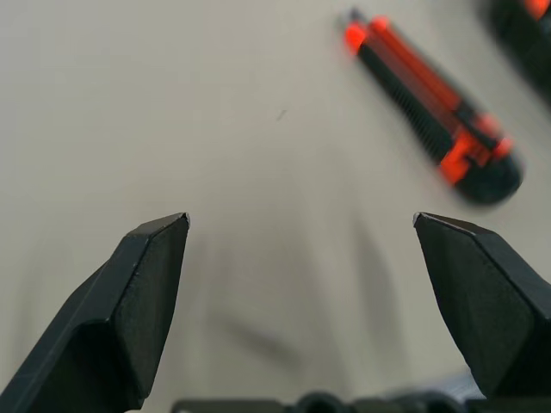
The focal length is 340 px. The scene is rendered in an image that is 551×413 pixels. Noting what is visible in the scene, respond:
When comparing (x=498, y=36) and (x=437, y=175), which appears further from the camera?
(x=498, y=36)

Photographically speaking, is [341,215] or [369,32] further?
[369,32]

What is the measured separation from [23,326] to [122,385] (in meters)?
0.09

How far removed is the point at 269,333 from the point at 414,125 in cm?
12.9

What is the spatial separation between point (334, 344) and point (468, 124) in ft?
0.41

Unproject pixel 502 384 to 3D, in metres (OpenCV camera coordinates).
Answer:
(0.044, 0.035, 0.066)

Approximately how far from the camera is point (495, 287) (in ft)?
0.22

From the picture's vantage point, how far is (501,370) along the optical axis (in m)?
0.07

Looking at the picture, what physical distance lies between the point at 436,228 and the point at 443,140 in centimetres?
9.4

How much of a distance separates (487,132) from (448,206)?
41 millimetres

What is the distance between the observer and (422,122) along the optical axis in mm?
177

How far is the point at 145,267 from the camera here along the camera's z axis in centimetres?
7.0

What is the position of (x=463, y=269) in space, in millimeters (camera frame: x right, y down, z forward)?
(44, 14, 78)

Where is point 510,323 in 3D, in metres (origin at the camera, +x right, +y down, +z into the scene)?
(0.044, 0.022, 0.063)

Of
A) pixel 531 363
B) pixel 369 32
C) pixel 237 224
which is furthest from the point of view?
pixel 369 32

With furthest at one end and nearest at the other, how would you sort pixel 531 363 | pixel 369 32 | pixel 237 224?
1. pixel 369 32
2. pixel 237 224
3. pixel 531 363

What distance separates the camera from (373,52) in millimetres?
195

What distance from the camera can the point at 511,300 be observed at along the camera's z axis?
6.3cm

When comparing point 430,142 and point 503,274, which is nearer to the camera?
point 503,274

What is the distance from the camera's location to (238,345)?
0.13 meters

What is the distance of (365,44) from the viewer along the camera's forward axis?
197 millimetres

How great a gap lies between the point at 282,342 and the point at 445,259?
73mm

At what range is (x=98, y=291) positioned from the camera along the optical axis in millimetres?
62
